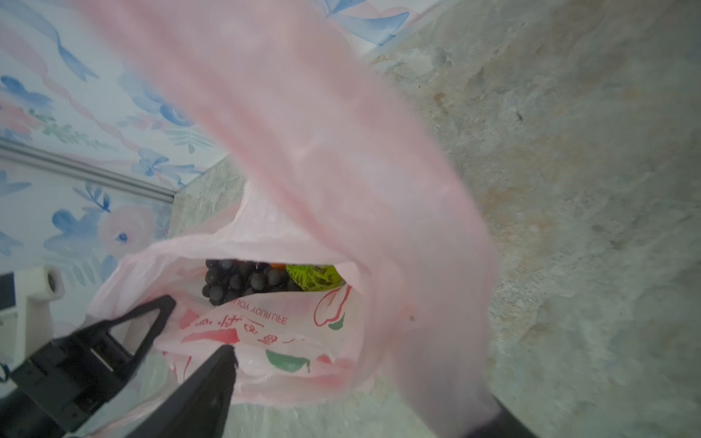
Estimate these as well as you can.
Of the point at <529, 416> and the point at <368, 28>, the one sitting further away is the point at <368, 28>.
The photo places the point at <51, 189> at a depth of 59 centimetres.
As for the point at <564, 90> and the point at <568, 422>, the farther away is the point at <564, 90>.
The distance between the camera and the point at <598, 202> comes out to 17 centimetres.
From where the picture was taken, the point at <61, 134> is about 53 centimetres away.
